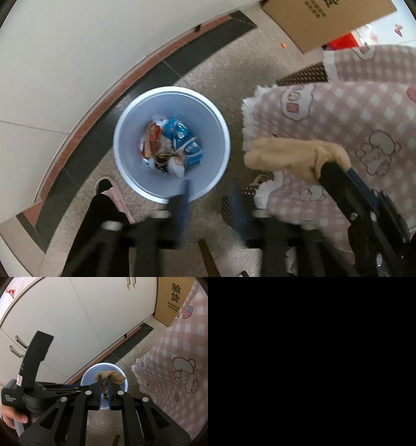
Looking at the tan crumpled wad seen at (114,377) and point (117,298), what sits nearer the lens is the tan crumpled wad seen at (114,377).
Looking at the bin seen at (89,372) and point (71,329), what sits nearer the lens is point (71,329).
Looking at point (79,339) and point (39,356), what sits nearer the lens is point (39,356).
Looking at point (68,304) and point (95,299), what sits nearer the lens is point (68,304).
